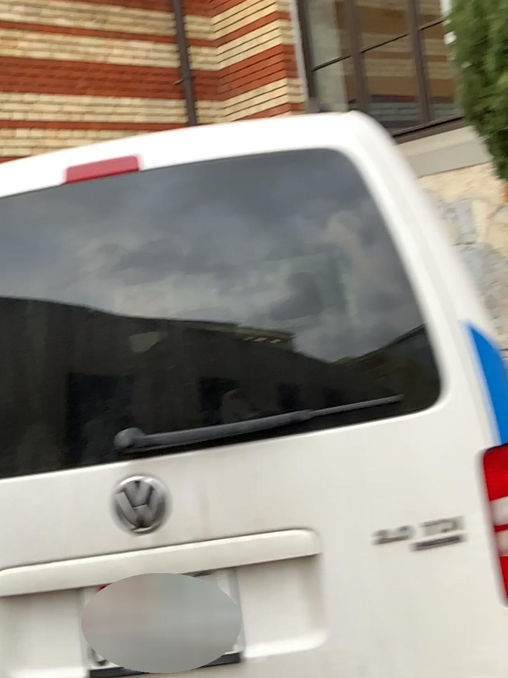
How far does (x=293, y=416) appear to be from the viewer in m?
1.74

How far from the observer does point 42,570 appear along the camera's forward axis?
1746 millimetres

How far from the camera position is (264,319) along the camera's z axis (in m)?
1.78

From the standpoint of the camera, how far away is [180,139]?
1.89 m

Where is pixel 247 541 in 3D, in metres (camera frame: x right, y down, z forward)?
(-0.01, 0.38, 1.73)

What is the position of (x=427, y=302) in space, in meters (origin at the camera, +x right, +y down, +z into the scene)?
(0.35, -0.07, 1.80)

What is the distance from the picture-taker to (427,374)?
178cm

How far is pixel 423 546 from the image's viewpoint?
1.76 metres

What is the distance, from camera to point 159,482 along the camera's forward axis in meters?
1.74

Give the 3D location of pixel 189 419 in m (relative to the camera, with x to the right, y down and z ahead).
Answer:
(-0.13, 0.16, 1.74)

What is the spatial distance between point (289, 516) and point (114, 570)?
1.17ft

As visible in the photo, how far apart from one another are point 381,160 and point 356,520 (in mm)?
738

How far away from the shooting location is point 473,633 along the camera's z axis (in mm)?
1784

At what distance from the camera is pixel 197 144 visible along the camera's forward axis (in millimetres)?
1876
